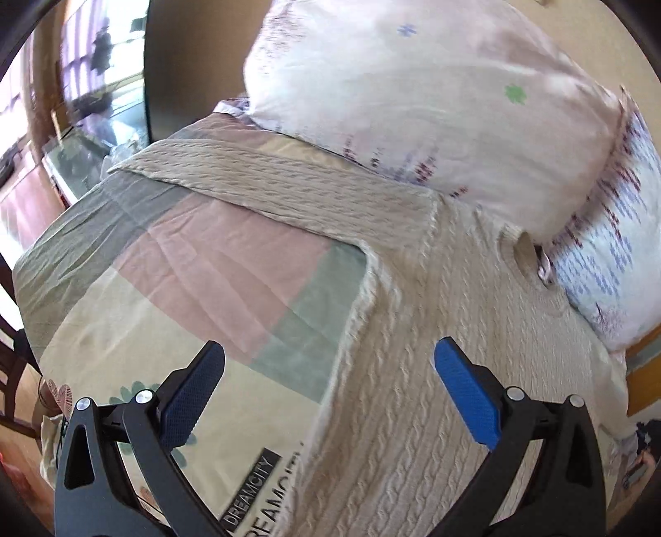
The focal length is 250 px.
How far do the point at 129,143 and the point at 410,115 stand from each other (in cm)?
67.5

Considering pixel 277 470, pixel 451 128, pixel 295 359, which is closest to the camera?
pixel 277 470

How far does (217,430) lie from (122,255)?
17.7cm

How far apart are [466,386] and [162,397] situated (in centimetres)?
10.5

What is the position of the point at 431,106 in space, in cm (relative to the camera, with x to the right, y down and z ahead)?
(10.9, -18.2, 22.1)

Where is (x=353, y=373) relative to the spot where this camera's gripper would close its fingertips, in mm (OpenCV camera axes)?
(15, 34, 37)

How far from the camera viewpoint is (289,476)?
12.5cm

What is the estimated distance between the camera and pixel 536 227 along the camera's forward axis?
10.36 inches

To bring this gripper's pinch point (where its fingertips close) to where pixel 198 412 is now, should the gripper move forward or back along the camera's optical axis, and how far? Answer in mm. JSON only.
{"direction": "back", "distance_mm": 55}

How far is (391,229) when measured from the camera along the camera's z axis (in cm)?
26.1

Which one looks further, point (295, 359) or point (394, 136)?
point (394, 136)

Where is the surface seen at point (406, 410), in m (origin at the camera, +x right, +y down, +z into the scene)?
(0.055, 0.100, 0.162)

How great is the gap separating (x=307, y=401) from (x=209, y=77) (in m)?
0.729

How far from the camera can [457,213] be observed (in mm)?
297

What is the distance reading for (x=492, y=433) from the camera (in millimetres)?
54

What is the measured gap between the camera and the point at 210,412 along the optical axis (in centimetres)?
13.7

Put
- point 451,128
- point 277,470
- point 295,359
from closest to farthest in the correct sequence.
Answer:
point 277,470, point 295,359, point 451,128

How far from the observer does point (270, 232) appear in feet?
0.758

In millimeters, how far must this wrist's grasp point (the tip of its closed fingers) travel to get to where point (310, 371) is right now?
54

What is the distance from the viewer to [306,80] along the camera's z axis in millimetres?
256

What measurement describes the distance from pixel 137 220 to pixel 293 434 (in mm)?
246

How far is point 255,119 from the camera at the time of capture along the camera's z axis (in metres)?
0.332

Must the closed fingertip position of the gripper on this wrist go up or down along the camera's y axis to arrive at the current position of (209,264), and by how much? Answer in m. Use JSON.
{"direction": "up", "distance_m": 0.042}

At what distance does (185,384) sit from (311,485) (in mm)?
111

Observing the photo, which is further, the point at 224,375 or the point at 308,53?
the point at 308,53

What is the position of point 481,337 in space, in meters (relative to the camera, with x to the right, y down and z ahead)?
(0.143, 0.061, 0.209)
